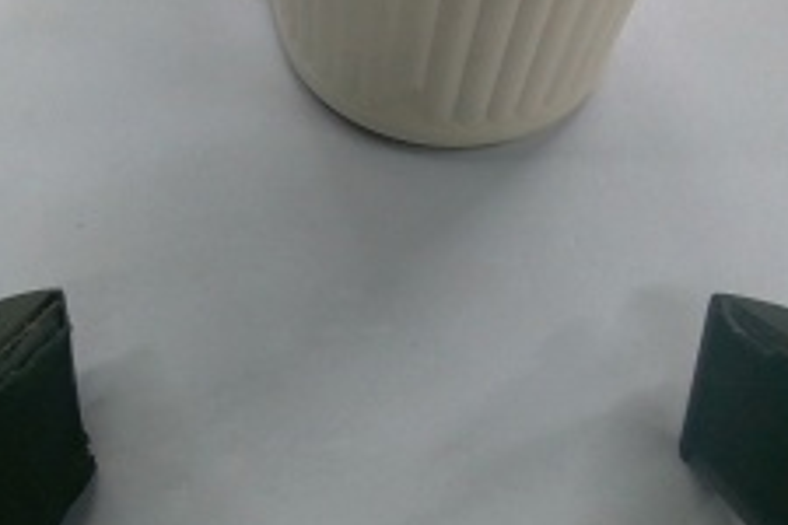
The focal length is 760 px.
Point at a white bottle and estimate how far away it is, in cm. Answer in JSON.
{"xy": [446, 22], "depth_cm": 10.1}
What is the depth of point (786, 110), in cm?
12.8
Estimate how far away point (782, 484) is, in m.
0.072
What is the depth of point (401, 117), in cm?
11.7
